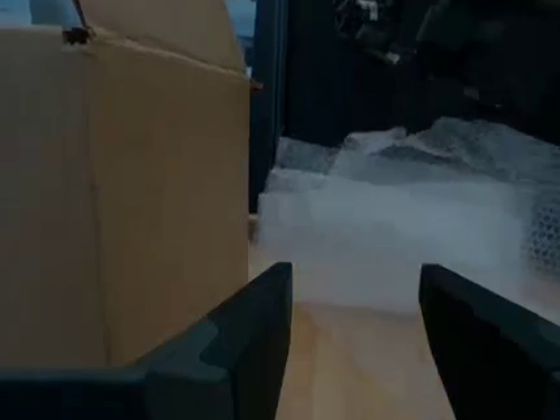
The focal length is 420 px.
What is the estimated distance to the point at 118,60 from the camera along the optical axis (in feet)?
0.46

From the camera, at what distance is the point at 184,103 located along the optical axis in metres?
0.20

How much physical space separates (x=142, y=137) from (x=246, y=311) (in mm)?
103

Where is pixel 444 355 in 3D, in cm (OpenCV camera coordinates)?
(3.5, 3.1, 8.8)

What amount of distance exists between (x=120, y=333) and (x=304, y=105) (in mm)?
853

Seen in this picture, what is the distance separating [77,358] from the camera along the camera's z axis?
0.477 feet

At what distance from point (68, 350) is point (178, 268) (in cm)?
6.1

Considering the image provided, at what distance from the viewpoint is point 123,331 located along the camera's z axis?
0.501ft

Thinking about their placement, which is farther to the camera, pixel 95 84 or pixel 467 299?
pixel 95 84

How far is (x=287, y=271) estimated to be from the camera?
10.0 cm

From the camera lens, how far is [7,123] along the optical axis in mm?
129

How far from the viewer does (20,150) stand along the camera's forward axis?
130 millimetres

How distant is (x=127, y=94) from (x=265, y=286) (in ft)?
0.30

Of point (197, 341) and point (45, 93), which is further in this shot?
point (45, 93)

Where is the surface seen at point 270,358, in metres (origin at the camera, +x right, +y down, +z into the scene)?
(-0.002, 0.028, 0.080)

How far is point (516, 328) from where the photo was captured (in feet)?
0.22

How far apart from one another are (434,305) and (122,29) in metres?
0.14

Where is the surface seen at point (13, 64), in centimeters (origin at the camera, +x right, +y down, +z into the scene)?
(-7.5, -4.1, 12.4)

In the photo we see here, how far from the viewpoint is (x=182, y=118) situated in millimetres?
194

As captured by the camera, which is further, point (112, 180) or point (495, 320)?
point (112, 180)
